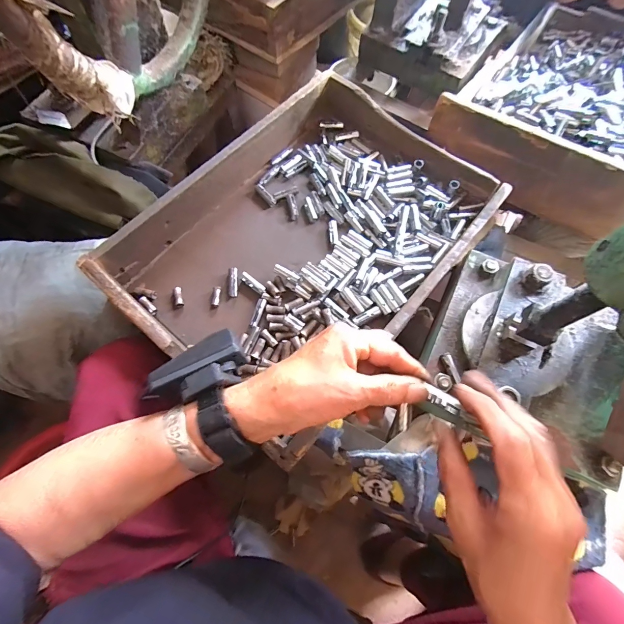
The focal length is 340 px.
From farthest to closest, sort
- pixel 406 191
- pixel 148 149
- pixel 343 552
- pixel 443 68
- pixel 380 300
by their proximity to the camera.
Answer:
pixel 343 552 > pixel 443 68 > pixel 148 149 > pixel 406 191 > pixel 380 300

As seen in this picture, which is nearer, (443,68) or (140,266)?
(140,266)

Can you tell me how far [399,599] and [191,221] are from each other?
0.80m

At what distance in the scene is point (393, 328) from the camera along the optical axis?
0.38 metres

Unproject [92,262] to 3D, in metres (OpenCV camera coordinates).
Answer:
(-0.239, -0.054, 0.373)

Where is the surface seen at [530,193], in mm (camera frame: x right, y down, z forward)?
(331, -180, 518)

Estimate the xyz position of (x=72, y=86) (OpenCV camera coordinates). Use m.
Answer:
(-0.264, -0.248, 0.375)

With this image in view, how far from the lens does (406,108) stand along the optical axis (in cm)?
66.9

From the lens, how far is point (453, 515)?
0.22 m

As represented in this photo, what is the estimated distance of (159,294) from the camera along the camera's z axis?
446 millimetres

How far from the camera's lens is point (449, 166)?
1.627 ft

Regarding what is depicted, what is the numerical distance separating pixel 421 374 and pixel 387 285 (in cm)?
18.9

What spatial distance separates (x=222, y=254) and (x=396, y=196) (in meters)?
0.26

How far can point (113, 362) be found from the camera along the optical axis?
0.40 meters

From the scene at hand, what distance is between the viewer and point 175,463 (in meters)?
0.24

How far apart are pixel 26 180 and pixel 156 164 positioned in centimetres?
19.3

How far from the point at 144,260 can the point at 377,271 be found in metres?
0.30

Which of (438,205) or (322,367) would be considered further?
(438,205)

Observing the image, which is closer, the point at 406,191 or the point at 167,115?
the point at 406,191

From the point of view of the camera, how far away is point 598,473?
35.0cm

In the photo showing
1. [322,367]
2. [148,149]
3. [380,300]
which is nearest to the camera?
[322,367]

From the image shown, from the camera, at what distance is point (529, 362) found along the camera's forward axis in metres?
0.37

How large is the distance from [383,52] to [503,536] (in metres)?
0.82
